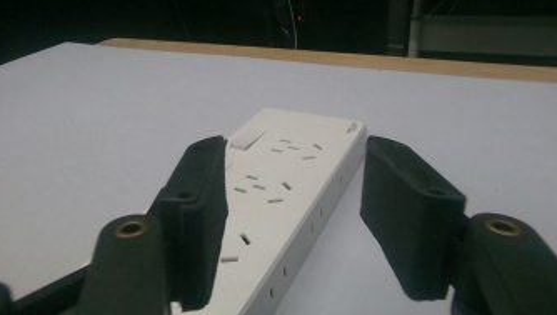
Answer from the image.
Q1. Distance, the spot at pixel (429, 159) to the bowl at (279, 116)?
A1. bowl not visible

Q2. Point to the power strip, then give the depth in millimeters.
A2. (282, 199), 203 mm

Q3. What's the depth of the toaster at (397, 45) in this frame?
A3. not found

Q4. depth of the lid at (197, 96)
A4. no lid in view

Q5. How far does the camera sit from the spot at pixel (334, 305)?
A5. roughly 175 mm

